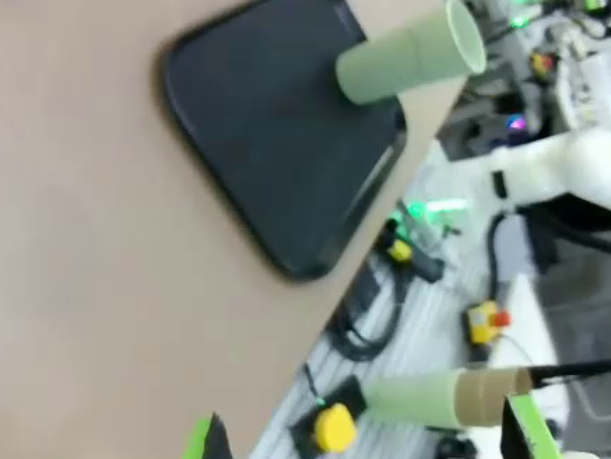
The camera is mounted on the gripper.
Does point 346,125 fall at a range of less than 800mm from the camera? Yes.
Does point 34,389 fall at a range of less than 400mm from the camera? Yes.
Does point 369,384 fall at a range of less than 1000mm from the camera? Yes.
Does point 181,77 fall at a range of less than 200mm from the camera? No.
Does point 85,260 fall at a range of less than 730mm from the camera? Yes.
